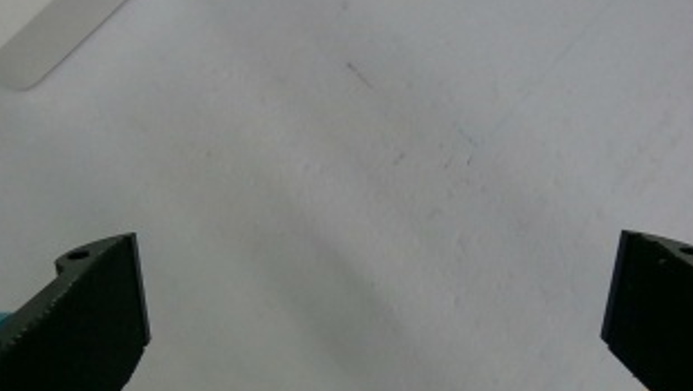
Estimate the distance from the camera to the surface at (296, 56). 20.8 centimetres
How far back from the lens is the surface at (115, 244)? 8.6 centimetres
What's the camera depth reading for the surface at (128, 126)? 19.6 centimetres
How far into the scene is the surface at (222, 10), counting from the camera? 20.7 centimetres
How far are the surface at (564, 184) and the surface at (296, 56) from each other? 12.6 centimetres
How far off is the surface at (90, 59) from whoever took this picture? 19.8 centimetres
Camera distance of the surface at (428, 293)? 19.9 centimetres
